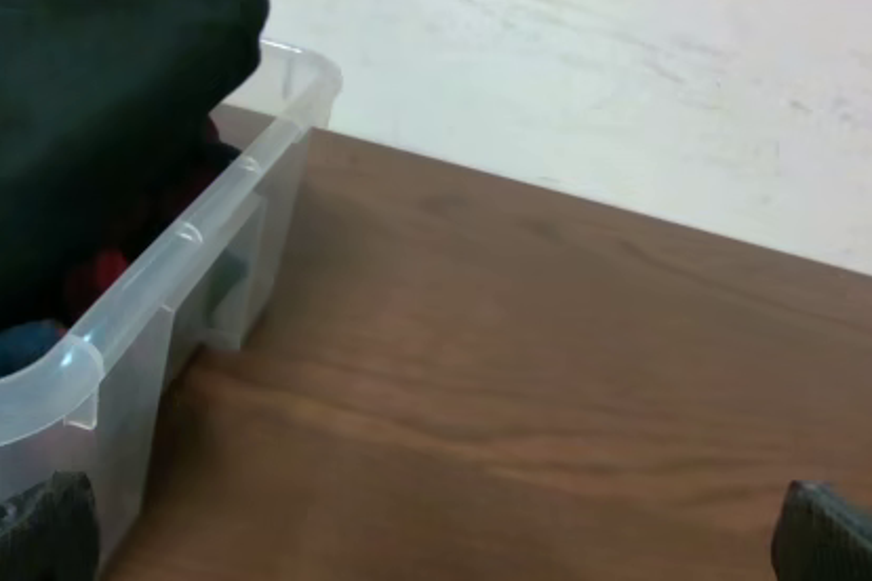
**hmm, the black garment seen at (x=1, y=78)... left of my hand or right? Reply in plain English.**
Left, I think.

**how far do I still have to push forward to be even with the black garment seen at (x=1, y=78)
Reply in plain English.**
Estimated 5 inches.

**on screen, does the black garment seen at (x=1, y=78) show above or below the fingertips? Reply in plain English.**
The black garment seen at (x=1, y=78) appears above the fingertips in the camera image.

